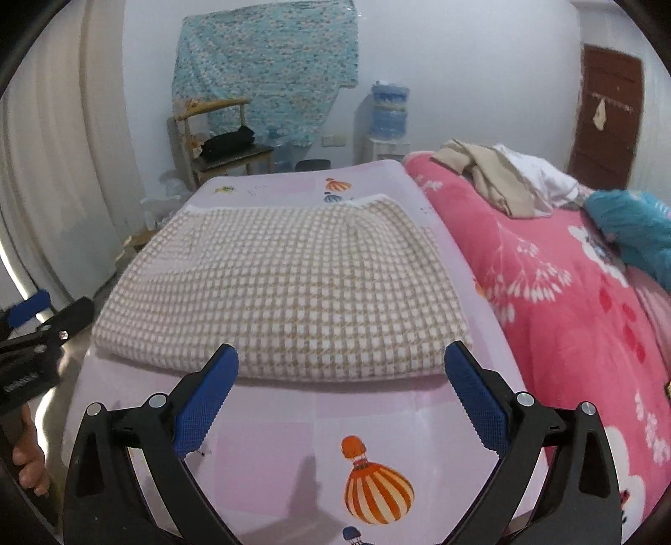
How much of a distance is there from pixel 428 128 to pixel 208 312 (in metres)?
1.786

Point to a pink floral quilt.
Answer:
(566, 302)

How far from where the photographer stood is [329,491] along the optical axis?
0.423ft

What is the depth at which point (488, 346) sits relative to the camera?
7.87 inches

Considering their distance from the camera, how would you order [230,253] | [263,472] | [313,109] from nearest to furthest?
[263,472]
[230,253]
[313,109]

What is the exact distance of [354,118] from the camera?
1505mm

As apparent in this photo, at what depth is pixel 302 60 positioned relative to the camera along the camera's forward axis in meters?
1.231

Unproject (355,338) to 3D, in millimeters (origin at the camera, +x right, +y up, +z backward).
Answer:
(11, -48, -197)

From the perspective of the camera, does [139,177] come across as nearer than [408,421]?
No

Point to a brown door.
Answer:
(604,113)

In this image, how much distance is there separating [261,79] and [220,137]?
65.8cm

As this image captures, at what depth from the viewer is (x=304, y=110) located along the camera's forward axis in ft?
4.820

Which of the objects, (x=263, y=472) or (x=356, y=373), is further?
(x=356, y=373)

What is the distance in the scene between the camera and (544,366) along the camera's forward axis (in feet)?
0.621

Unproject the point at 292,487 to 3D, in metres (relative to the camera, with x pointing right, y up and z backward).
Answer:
(-0.034, -0.143, -0.130)

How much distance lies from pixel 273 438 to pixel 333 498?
0.062 m

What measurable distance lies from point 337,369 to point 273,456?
83 millimetres

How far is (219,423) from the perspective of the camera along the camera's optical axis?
0.160m

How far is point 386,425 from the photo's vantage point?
6.45 inches
